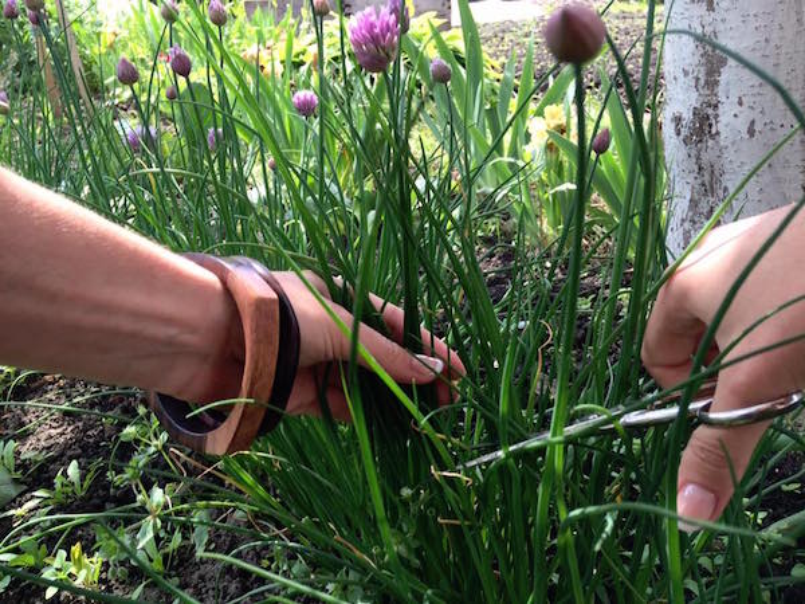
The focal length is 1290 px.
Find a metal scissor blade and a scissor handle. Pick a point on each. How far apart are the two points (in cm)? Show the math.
Metal scissor blade: at (538, 440), depth ~ 51.5 cm
Scissor handle: at (714, 416), depth ~ 48.8 cm
Gap in the image plane ~ 6.5 cm
Depth gap = 51.5 - 48.8 = 2.7 cm
Distance = sqrt(gap in the image plane**2 + depth gap**2) = sqrt(6.5**2 + 2.7**2) = 7.0 cm
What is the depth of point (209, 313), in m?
0.62
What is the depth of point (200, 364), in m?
0.63
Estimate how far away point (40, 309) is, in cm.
57.9
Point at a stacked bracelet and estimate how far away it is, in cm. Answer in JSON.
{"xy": [256, 369], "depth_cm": 58.3}
